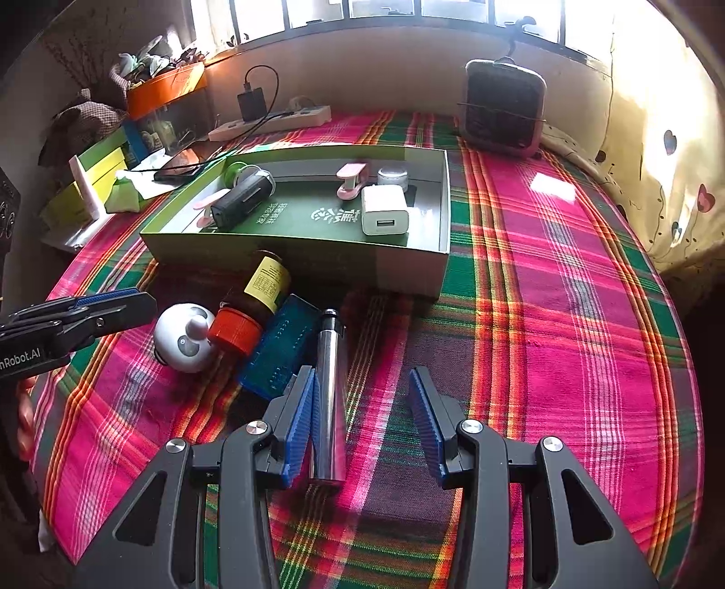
the camera and the green box @ (408, 272) less than 30 cm apart?
Answer:
yep
Can you tell me which is farther away, point (445, 364) or point (380, 313)?
Answer:
point (380, 313)
Give me the range from the camera to point (378, 168). In centimetres, please.
Answer:
24.6 cm
Range to point (314, 501) in centimetres?
Answer:
9.7 cm
depth from camera for point (575, 280)
In centimetres, please.
Answer:
16.2 cm
I need to know which of point (462, 200) and point (241, 261) is farther from the camera.
Answer:
point (462, 200)
